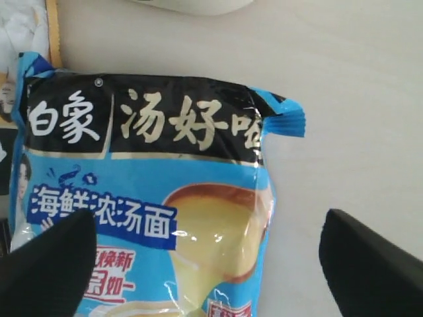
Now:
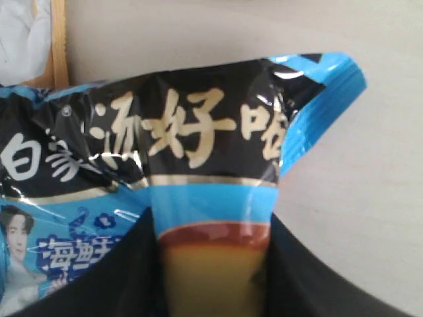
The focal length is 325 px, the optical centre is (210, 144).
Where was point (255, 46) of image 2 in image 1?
[211, 58]
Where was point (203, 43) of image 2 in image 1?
[176, 56]
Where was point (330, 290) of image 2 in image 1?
on the gripper
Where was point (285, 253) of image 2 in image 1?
on the gripper
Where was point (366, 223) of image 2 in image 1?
[285, 170]
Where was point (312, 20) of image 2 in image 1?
[246, 40]
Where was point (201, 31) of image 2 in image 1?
[174, 48]
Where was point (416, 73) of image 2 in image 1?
[308, 72]
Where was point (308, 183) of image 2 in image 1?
hidden
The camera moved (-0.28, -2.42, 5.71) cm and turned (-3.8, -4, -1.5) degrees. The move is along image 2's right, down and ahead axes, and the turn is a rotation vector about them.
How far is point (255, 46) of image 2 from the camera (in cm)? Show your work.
Match in image 1: (211, 58)
Lens distortion: small
Without the rotation = (211, 58) rotated by (3.8, 4, 1.5) degrees = (237, 35)
Shift in x = 237 - 255 = -18 px
Pixels from centre = 237 - 210 = 27 px
Depth = (focal length × move right - pixels from centre × move ahead) / shift = (325 × (-0.28) - 27 × 5.71) / (-18) = (-91 - 154.17) / (-18) = -245.17 / (-18) = 13.6 cm
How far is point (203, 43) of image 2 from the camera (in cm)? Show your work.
Match in image 1: (176, 56)
Lens distortion: small
Without the rotation = (176, 56) rotated by (3.8, 4, 1.5) degrees = (201, 32)
Shift in y = 32 - 43 = -11 px
Pixels from centre = 32 - 144 = -112 px
Depth = (focal length × move down - pixels from centre × move ahead) / shift = (325 × (-2.42) - (-112) × 5.71) / (-11) = (-786.5 - (-639.52)) / (-11) = -146.98 / (-11) = 13.4 cm
